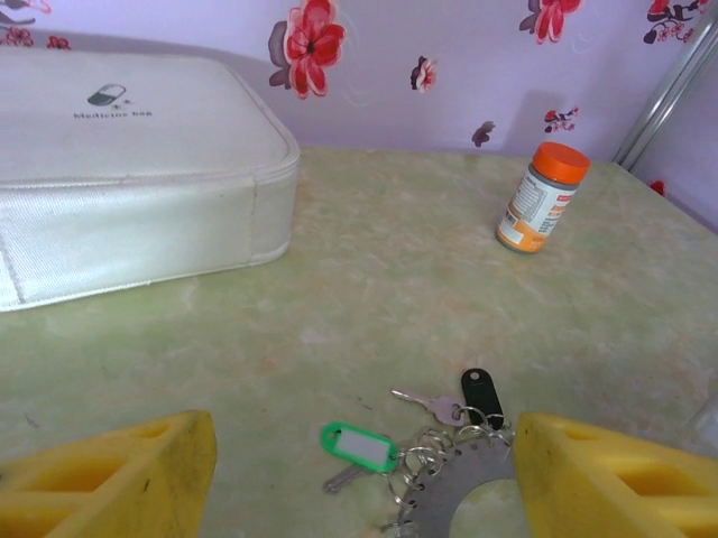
[request] Give me the range from the camera to the black tag @ (x=480, y=392). (Unit: cm) A rough figure will do.
[reply] 32cm.
[request] Pixel (x=201, y=68) vs the silver key @ (x=421, y=400): how much deeper into the scene is the first, in cm? A rough figure will do.
[reply] 12cm.
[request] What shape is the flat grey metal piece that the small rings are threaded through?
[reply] A curved ring or arc
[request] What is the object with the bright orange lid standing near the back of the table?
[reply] A small labelled bottle
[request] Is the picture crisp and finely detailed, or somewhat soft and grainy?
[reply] Somewhat soft and grainy
